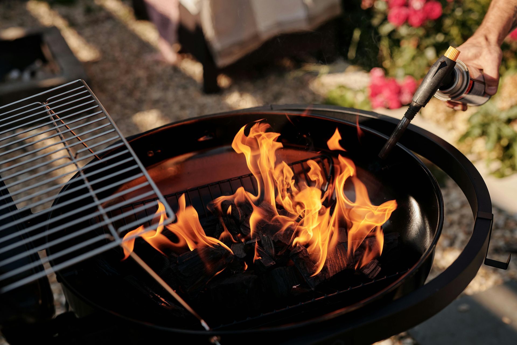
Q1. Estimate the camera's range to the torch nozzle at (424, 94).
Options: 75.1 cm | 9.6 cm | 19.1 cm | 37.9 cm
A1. 75.1 cm

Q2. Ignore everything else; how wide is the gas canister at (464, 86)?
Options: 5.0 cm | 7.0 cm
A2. 7.0 cm

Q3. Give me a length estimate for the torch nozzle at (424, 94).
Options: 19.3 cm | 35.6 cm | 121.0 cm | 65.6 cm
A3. 19.3 cm

